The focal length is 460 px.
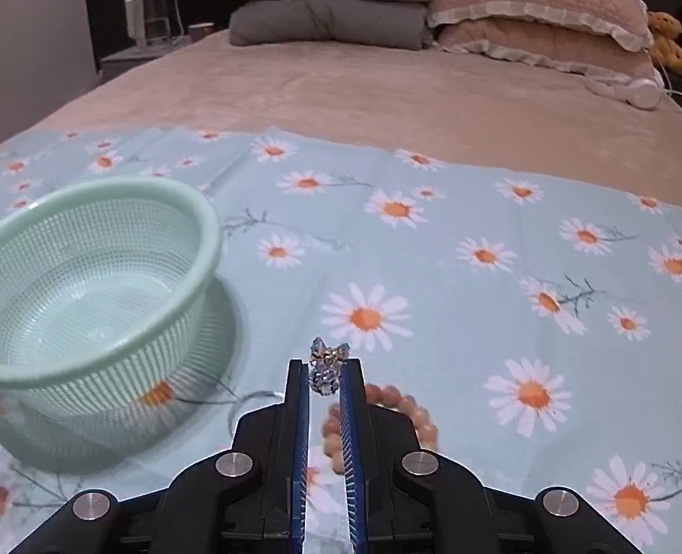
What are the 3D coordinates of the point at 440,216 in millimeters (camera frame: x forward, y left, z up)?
(444, -98, 59)

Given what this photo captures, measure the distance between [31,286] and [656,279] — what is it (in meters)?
0.563

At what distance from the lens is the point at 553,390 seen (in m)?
0.279

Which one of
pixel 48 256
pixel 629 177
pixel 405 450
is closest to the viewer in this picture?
pixel 405 450

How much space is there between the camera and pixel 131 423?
0.254 metres

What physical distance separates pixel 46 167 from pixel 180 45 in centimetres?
117.9

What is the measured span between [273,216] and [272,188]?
0.199 ft

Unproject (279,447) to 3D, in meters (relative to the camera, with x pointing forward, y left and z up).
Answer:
(0.078, 0.011, -0.030)

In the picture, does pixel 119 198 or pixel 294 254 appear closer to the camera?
pixel 119 198

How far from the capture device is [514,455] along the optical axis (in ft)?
0.803

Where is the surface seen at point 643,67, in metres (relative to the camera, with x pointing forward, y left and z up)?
(0.980, -0.847, 0.563)

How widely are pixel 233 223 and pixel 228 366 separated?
0.168m

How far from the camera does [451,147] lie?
23.21 inches

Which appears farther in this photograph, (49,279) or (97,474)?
(49,279)

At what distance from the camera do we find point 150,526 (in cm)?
6.1

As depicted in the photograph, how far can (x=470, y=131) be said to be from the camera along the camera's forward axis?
64.4 centimetres

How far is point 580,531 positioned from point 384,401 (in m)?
0.228

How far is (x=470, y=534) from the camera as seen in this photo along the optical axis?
0.056 m

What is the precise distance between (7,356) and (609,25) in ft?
4.608

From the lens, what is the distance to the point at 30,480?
0.215 metres

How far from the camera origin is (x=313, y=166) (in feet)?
1.711

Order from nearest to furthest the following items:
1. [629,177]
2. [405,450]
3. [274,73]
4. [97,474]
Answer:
[405,450] < [97,474] < [629,177] < [274,73]

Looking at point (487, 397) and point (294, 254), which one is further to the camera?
point (294, 254)
